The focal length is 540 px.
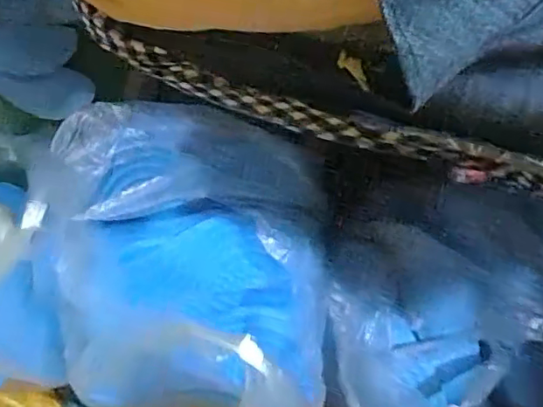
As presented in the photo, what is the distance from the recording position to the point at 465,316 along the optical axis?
0.66m

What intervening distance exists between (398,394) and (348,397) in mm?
48

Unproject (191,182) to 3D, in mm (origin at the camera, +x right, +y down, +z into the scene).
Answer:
(-89, -24, 591)

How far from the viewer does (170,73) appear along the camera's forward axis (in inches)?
15.77

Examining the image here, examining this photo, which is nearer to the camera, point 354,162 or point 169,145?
point 169,145

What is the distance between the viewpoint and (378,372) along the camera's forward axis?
0.63 meters

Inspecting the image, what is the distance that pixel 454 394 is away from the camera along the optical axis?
0.62 meters

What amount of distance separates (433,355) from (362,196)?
0.18 metres

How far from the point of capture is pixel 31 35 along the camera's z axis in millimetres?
571

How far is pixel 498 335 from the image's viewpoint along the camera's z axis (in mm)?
647

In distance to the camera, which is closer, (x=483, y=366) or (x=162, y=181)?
(x=162, y=181)

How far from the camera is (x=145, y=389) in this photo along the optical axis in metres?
0.58

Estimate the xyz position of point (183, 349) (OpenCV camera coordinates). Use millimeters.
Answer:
(-96, 147, 585)

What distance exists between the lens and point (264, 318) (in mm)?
589

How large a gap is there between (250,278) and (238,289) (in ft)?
0.06

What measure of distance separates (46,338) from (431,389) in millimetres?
418

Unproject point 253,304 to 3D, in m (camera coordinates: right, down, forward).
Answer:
(-0.025, 0.100, 0.593)

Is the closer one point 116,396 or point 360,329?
point 116,396

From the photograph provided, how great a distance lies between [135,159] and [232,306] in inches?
7.23

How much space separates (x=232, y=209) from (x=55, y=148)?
207 mm

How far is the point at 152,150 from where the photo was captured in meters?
0.58
